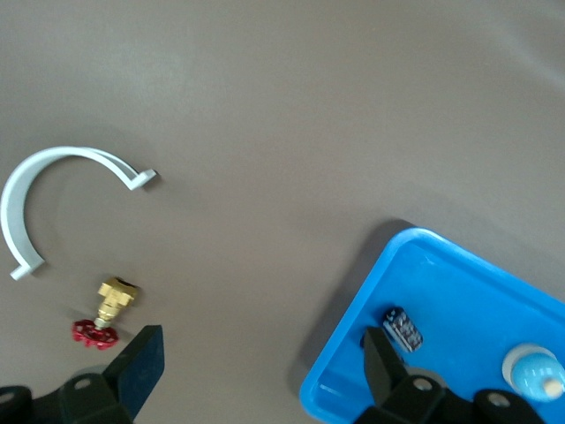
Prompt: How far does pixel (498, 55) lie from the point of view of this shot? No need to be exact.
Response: The depth of pixel (498, 55) is 37 centimeters.

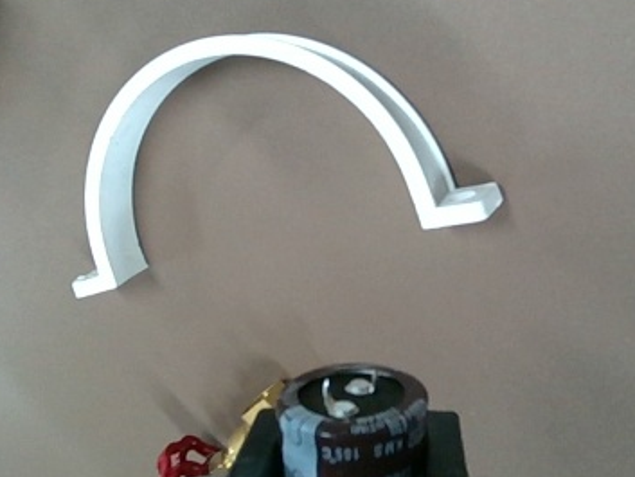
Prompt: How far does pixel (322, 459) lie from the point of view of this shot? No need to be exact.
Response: The depth of pixel (322, 459) is 13 centimeters.

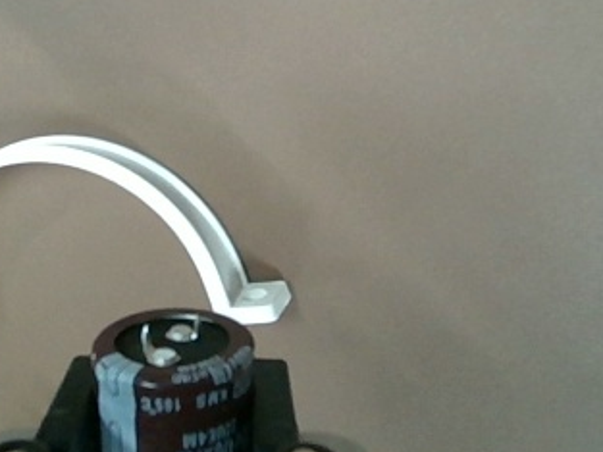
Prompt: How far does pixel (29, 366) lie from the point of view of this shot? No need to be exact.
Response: The depth of pixel (29, 366) is 36 centimeters.

